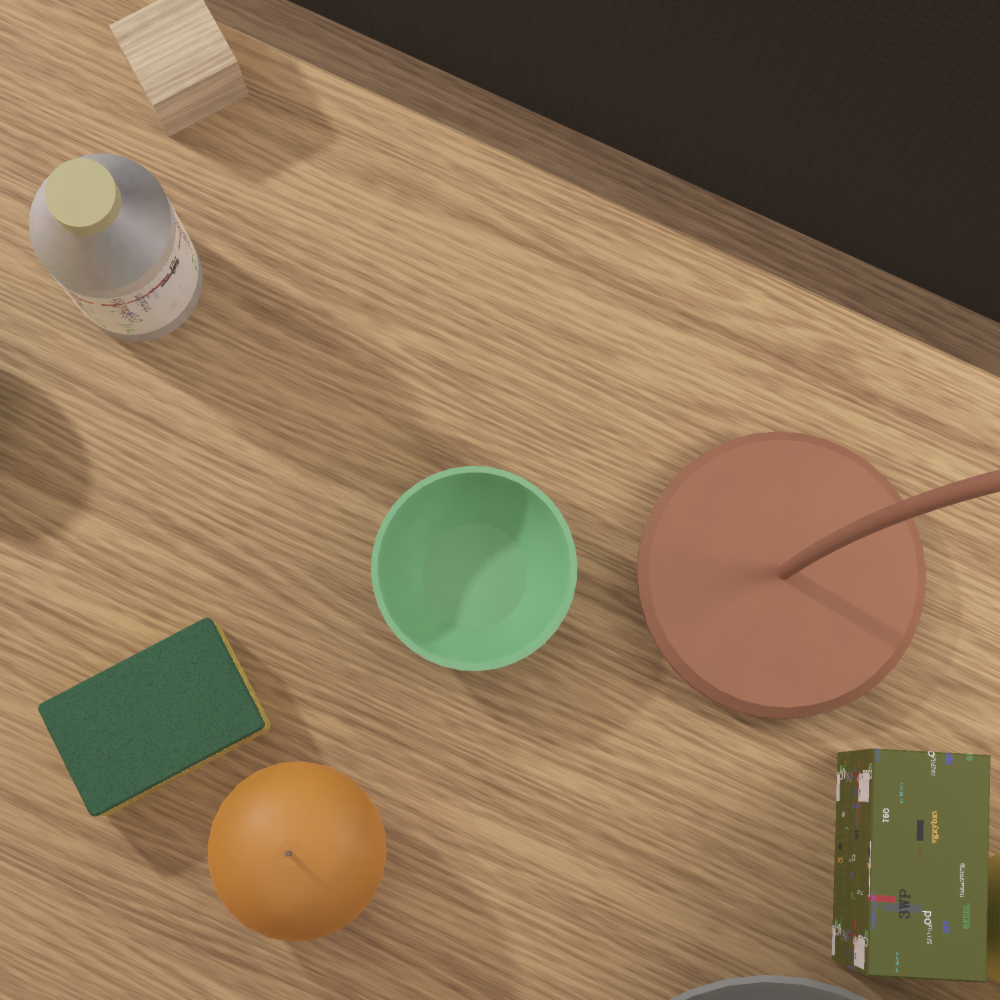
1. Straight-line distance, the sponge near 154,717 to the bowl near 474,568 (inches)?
6.6
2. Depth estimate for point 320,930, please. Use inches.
34.1
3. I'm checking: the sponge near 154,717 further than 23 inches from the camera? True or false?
True.
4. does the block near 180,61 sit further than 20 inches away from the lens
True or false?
True.
